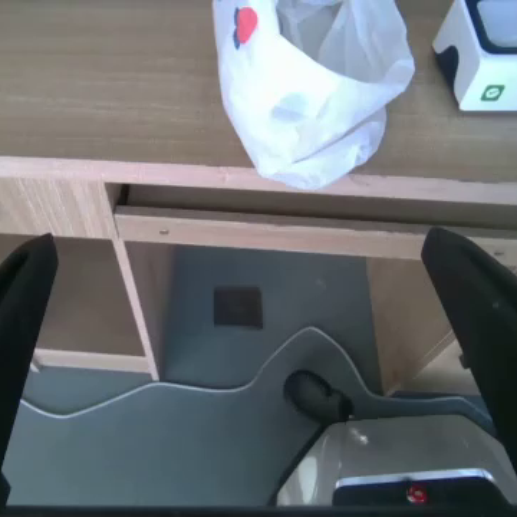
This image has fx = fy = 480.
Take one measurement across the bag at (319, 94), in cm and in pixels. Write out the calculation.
True size ≈ 15.4 cm
Edge pixels: (223, 94), (397, 94)
Apparent size = 397 - 223 = 174 px
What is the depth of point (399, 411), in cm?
102.4
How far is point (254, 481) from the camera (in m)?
0.952
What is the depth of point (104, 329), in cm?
100.7
